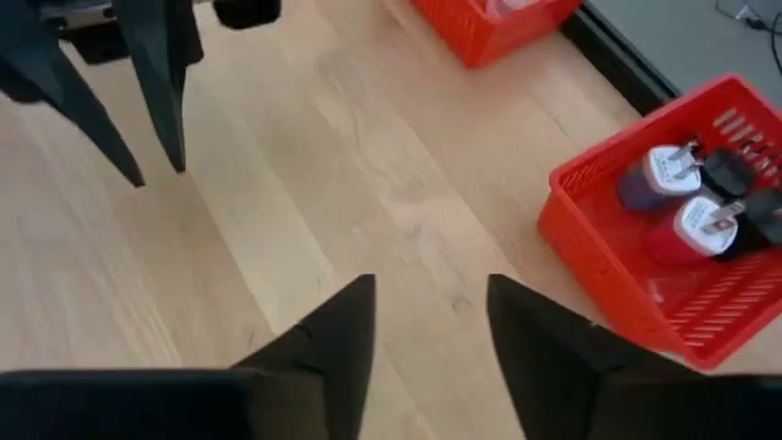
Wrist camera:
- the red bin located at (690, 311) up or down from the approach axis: down
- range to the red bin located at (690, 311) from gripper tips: 196 millimeters
